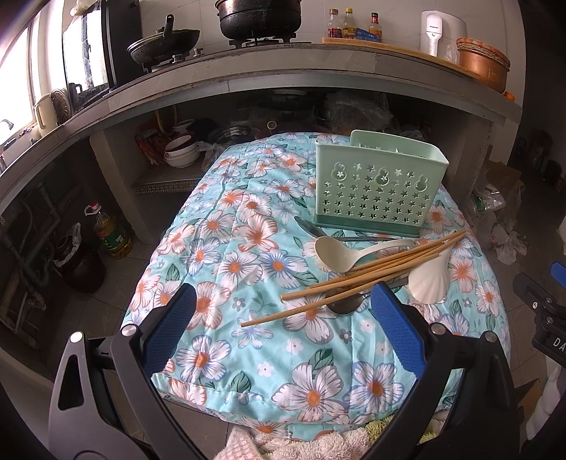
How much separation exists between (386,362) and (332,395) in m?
0.068

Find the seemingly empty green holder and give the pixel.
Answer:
(375,191)

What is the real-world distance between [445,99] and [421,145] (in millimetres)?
379

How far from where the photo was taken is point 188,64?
1.315 feet

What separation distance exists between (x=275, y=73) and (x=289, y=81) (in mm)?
57

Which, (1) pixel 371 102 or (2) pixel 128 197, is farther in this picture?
(2) pixel 128 197

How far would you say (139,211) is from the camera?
85.6 centimetres

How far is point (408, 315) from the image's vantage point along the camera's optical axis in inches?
2.94

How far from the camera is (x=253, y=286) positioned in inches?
10.29

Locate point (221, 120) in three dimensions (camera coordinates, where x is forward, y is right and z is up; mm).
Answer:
(1050, -343, 570)

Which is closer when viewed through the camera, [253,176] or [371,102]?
[253,176]

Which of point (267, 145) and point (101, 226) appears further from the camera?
point (101, 226)

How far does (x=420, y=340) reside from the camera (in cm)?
5.9

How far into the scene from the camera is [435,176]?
0.234m

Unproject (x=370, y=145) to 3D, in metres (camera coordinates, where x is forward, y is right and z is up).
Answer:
(0.294, 0.130, 0.120)

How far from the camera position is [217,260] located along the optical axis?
29.4 centimetres

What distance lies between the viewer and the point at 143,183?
2.583 ft

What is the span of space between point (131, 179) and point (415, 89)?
110.7 centimetres
